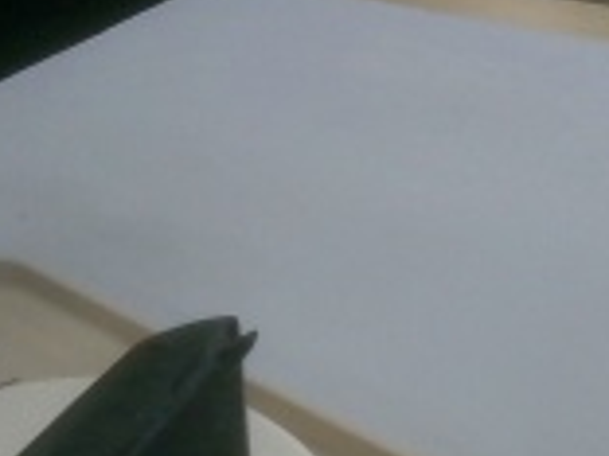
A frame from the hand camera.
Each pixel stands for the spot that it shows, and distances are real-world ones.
> How far is pixel (318, 270) from pixel (162, 177)?
roughly 119 mm
> How far is pixel (407, 114) from pixel (294, 5)?
roughly 180 mm
> How far is pixel (158, 309) from pixel (286, 56)?
roughly 229 mm
> Is pixel (407, 114) more distant from the camera than 230 mm?
yes
> How far off is pixel (158, 309) from whoever took this picture?
roughly 366 mm
